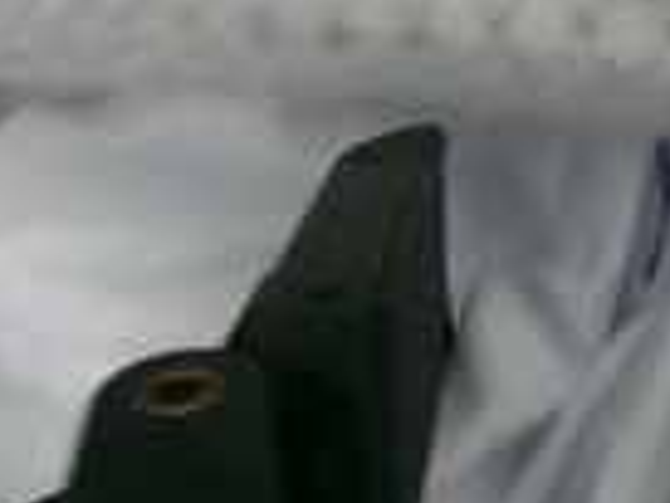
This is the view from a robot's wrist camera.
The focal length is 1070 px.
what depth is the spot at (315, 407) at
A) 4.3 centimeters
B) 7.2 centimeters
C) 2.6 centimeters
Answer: B
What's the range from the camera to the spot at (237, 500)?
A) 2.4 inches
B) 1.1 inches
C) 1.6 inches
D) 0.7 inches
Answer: A
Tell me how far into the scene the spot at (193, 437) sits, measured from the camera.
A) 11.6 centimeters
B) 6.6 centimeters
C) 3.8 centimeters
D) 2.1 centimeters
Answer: B
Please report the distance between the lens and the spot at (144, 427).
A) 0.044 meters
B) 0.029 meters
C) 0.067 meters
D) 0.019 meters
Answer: C
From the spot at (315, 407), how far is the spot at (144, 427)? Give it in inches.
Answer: 0.4 inches
